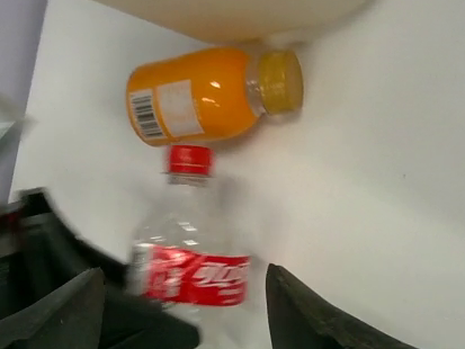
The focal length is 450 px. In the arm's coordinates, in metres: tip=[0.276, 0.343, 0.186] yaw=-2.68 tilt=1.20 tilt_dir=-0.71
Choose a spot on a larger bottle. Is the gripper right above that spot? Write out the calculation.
Larger bottle: pixel (187, 262)
Where the gripper would land: (383, 280)
Offset right in the picture ≈ -0.078 m
Offset up in the picture ≈ 0.012 m
Picture right, in the arm's axes = (cos(yaw), sin(yaw)) = (cos(-2.68), sin(-2.68)) = (-0.895, -0.445)
Picture up, in the arm's axes = (-sin(yaw), cos(yaw)) = (0.445, -0.895)
Move = offset right * picture right + offset up * picture up = -0.078 * (-0.895, -0.445) + 0.012 * (0.445, -0.895) = (0.075, 0.024) m
New position = tip + move = (0.276, 0.343) + (0.075, 0.024) = (0.351, 0.367) m
Length of the move = sqrt(0.075^2 + 0.024^2) = 0.079 m
Lined up (within 0.02 m)? 0.079 >= 0.02, so no
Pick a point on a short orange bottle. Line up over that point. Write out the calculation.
Short orange bottle: pixel (204, 96)
Where the gripper would land: (383, 280)
Offset right in the picture ≈ -0.083 m
Offset up in the picture ≈ 0.121 m
Picture right, in the arm's axes = (cos(yaw), sin(yaw)) = (cos(-2.68), sin(-2.68)) = (-0.895, -0.445)
Picture up, in the arm's axes = (-sin(yaw), cos(yaw)) = (0.445, -0.895)
Move = offset right * picture right + offset up * picture up = -0.083 * (-0.895, -0.445) + 0.121 * (0.445, -0.895) = (0.128, -0.071) m
New position = tip + move = (0.276, 0.343) + (0.128, -0.071) = (0.404, 0.272) m
Length of the move = sqrt(0.128^2 + (-0.071)^2) = 0.146 m
Lined up to begin with (within 0.02 m)? 0.146 >= 0.02, so no
